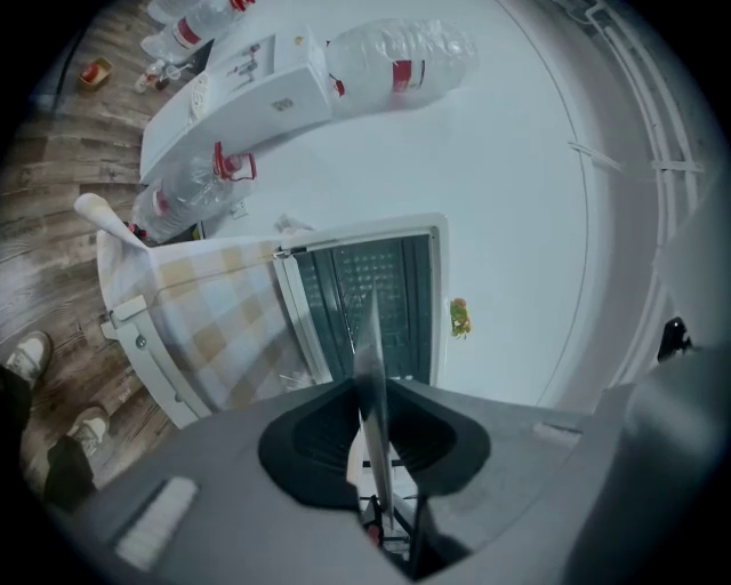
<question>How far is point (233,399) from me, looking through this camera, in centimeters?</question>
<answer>Looks like 14.2 cm.</answer>
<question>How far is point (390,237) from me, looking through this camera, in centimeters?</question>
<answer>Looks like 23.4 cm.</answer>
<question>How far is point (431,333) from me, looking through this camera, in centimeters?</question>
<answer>Looks like 28.6 cm.</answer>
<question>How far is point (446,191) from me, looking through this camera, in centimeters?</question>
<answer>Looks like 54.9 cm.</answer>
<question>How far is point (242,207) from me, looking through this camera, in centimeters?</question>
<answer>Looks like 60.6 cm.</answer>
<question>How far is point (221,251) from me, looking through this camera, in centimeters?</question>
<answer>Looks like 15.5 cm.</answer>
